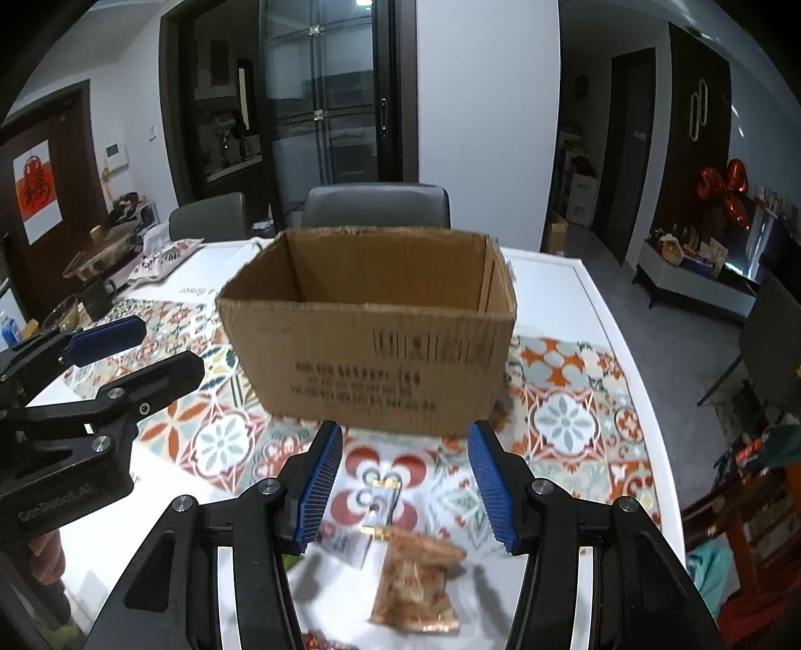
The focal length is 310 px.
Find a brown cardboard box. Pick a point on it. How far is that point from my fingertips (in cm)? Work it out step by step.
Where the fingertips would meet: at (407, 429), depth ≈ 12.9 cm
Brown cardboard box: at (371, 328), depth ≈ 20.5 cm
Forward = object depth − fingertip depth = 20.5 − 12.9 = 7.6 cm
Right of the fingertips ≈ -2.4 cm
Down from the fingertips ≈ -4.7 cm
Straight-line distance = √(forward² + right² + down²) = √(7.6² + (-2.4)² + (-4.7)²) = 9.3 cm
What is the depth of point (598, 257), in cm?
231.1
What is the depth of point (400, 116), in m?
1.076
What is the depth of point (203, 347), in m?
0.404
